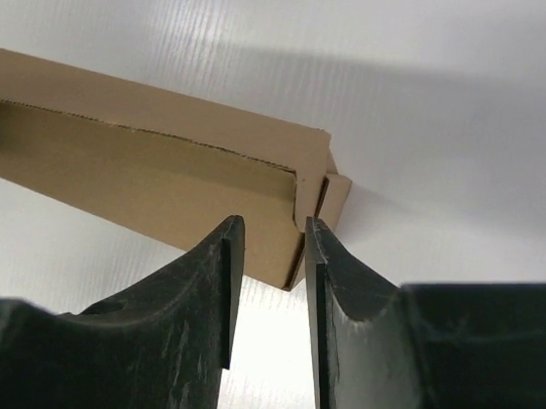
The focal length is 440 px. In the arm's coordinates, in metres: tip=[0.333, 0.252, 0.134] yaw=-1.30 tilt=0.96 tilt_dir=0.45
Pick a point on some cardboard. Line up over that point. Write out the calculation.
Cardboard: at (152, 157)
Where the gripper would land: (298, 224)
Offset right in the picture ≈ -0.067 m
Offset up in the picture ≈ 0.030 m
Picture right, in the arm's axes = (cos(yaw), sin(yaw)) = (cos(-1.30), sin(-1.30)) = (0.267, -0.964)
Picture up, in the arm's axes = (-sin(yaw), cos(yaw)) = (0.964, 0.267)
Move = offset right × picture right + offset up × picture up = -0.067 × (0.267, -0.964) + 0.030 × (0.964, 0.267) = (0.011, 0.073) m
New position = tip + move = (0.333, 0.252) + (0.011, 0.073) = (0.344, 0.325) m
Length of the move = √(0.011² + 0.073²) = 0.074 m
Lined up to begin with (within 0.02 m)? 0.074 ≥ 0.02, so no
